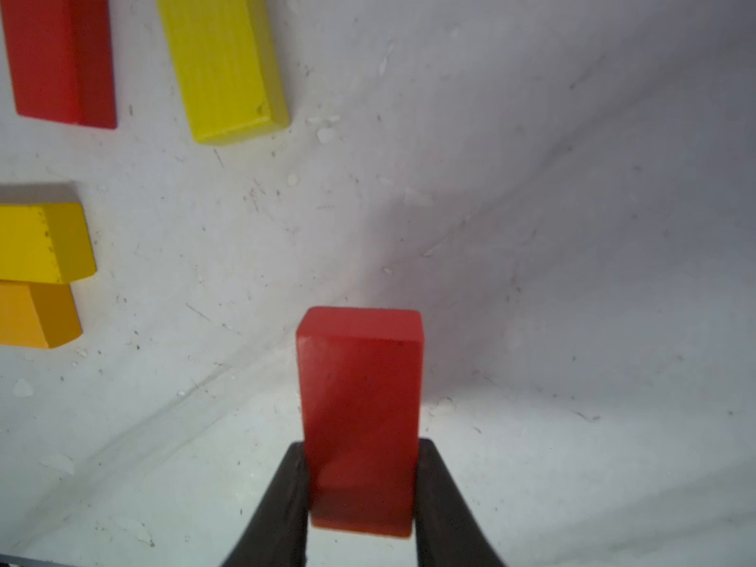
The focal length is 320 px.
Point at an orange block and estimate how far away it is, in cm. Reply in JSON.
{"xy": [15, 313], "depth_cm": 13.9}
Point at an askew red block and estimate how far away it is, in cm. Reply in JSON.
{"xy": [56, 32], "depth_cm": 10.2}
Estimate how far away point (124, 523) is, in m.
0.188
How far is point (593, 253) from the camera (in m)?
0.098
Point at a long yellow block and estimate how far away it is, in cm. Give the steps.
Location: (25, 243)
Edges: (2, 205), (3, 279)
Size in pixels = √((3 − 2)² + (279 − 205)²) = 74 px
Real size ≈ 3.0 cm
Distance from the camera = focal length × real size ÷ size in pixels = 320 × 3.0 ÷ 74 = 13.0 cm
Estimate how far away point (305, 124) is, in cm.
10.7
